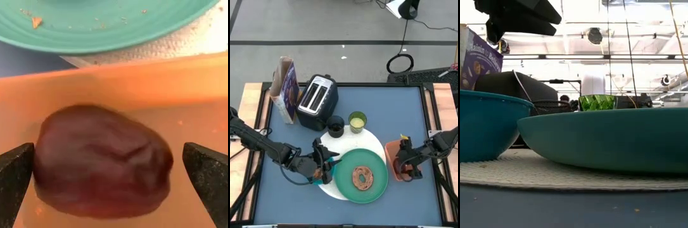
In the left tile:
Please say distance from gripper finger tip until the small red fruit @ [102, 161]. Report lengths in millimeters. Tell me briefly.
From the end effector fingertips to the small red fruit @ [102, 161] it is 17 mm.
